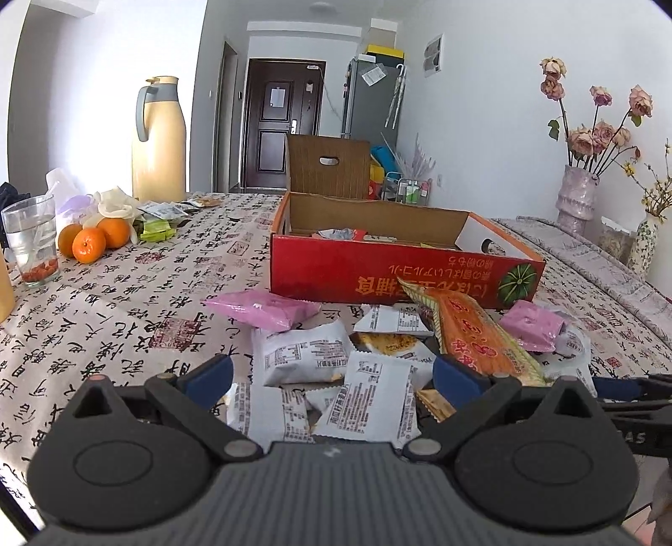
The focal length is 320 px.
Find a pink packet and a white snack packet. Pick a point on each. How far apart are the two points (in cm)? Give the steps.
Pink packet: at (535, 326), depth ≈ 26.2 cm
White snack packet: at (313, 355), depth ≈ 21.6 cm
Gap in the image plane ≈ 21.4 cm
Depth gap = 26.2 - 21.6 = 4.6 cm
Distance = √(gap in the image plane² + depth gap²) = √(21.4² + 4.6²) = 21.9 cm
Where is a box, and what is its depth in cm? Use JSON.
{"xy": [309, 268], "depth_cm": 30.6}
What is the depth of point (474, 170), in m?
1.579
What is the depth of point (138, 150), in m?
0.561
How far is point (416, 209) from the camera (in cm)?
51.3
